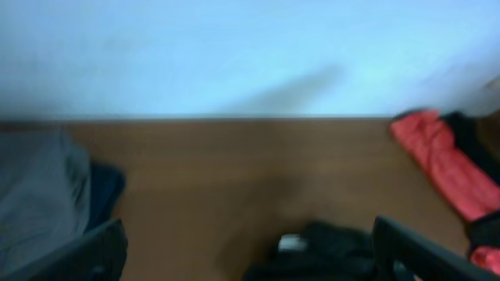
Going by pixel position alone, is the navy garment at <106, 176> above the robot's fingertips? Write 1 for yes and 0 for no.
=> 1.
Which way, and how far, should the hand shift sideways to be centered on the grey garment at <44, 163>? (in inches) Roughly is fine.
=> 10 in to the left.
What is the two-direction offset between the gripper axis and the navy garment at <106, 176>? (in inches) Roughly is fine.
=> 9 in to the left and 6 in down.
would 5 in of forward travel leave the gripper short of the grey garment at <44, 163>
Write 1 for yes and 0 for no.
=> 1
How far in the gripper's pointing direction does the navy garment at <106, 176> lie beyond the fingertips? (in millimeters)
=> About 253 mm.
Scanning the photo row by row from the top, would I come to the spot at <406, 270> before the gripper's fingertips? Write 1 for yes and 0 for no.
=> 0.
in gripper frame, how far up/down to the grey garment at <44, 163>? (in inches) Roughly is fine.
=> 4 in down.
